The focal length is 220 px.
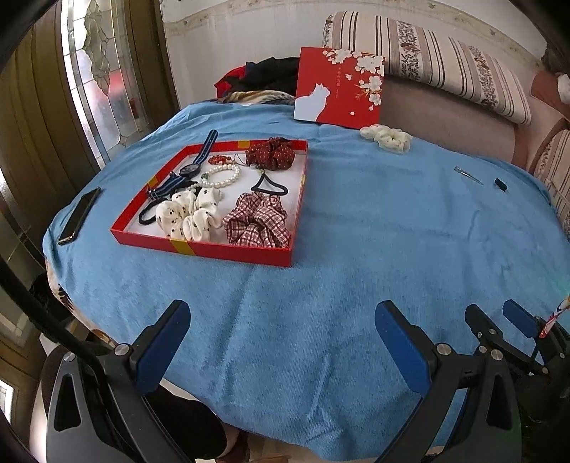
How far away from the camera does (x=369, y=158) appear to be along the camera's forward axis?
384mm

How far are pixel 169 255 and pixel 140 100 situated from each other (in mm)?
1058

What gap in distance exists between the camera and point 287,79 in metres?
0.650

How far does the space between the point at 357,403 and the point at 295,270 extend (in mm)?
146

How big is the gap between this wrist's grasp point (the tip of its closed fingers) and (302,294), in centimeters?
8.1

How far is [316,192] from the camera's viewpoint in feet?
1.049

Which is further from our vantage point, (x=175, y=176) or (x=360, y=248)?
(x=175, y=176)

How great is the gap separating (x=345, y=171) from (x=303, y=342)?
288mm

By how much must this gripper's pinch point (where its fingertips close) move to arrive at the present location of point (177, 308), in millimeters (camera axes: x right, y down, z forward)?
(-51, -1, -37)

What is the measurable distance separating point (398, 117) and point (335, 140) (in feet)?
0.923

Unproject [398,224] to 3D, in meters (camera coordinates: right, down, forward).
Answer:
(0.156, -0.019, 0.270)

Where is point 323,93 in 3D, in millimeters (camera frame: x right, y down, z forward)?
(108, -390, 490)

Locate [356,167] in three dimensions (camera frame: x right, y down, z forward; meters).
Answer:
(0.131, -0.127, 0.362)

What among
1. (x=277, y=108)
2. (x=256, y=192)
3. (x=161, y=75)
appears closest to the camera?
(x=256, y=192)

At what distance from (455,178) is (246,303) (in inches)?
18.39

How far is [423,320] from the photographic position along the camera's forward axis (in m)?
0.174

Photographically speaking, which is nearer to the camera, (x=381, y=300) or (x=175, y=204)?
(x=381, y=300)

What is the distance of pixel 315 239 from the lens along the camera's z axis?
0.839 feet

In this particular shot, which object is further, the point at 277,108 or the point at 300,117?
the point at 277,108

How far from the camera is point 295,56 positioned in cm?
70.4

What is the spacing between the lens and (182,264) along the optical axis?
0.772 ft

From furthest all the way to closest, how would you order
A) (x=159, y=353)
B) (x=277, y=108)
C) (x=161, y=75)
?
(x=161, y=75)
(x=277, y=108)
(x=159, y=353)

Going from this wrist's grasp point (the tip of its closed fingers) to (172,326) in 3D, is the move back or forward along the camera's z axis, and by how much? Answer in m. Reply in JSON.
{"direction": "back", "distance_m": 0.045}

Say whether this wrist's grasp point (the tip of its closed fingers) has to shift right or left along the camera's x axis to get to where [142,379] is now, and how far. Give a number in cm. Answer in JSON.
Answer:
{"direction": "left", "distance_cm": 5.0}

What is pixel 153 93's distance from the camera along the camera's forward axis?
81.1cm

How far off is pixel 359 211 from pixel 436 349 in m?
0.246

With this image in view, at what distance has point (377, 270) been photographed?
0.221m
